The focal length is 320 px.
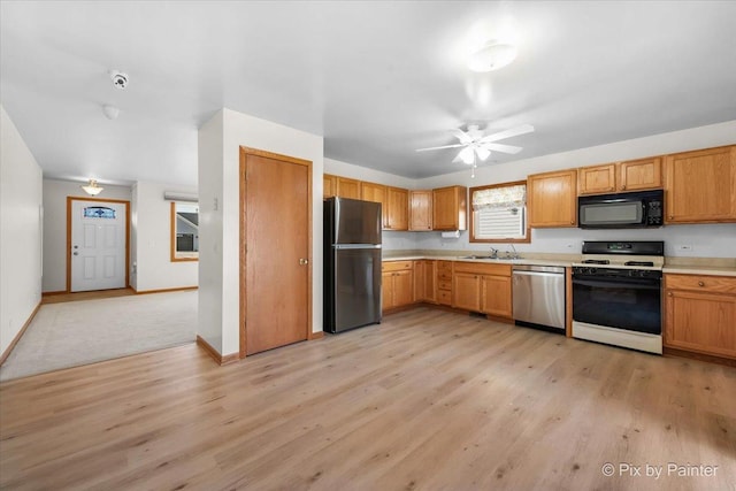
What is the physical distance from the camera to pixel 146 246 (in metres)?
7.19

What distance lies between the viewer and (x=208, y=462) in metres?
1.75

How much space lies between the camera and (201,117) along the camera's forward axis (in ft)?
11.1

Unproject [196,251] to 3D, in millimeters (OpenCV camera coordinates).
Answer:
(-4393, 147, 8062)

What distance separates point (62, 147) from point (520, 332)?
6.93 metres

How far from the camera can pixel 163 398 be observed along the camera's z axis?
2469 mm

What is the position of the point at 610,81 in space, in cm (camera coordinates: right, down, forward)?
(199, -135, 260)

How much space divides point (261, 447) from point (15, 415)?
1873 millimetres

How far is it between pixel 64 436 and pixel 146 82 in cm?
262

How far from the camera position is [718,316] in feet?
10.1

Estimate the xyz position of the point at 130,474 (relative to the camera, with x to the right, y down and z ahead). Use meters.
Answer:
(-1.25, 1.21, 1.67)

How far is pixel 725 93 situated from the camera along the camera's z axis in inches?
110

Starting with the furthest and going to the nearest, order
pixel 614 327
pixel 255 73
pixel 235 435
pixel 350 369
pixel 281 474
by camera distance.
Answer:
pixel 614 327, pixel 350 369, pixel 255 73, pixel 235 435, pixel 281 474

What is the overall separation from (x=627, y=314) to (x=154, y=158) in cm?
693

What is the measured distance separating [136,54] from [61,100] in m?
1.46

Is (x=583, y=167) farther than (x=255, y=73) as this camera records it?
Yes

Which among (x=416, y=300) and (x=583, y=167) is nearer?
(x=583, y=167)

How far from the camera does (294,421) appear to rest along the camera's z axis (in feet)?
7.03

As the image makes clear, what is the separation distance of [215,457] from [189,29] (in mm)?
2565

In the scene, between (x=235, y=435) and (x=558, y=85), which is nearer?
(x=235, y=435)

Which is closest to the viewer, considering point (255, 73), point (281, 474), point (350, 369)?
point (281, 474)

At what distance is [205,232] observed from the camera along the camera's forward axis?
11.8 ft

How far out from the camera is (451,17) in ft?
6.03
